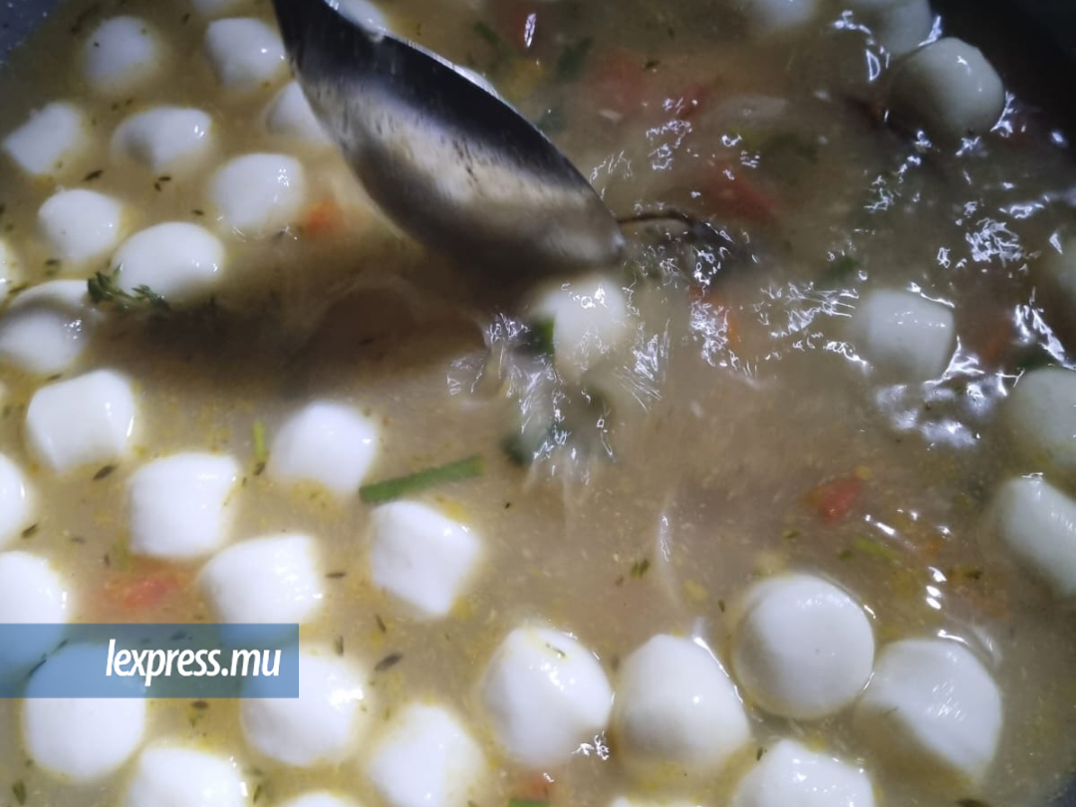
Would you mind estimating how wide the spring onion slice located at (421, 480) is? roughly 0.004 m
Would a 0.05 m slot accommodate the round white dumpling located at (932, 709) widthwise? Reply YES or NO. YES
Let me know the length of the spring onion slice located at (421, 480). roughly 0.030 m
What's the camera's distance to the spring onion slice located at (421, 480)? roughly 0.368 m
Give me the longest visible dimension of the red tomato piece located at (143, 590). roughly 0.018 m
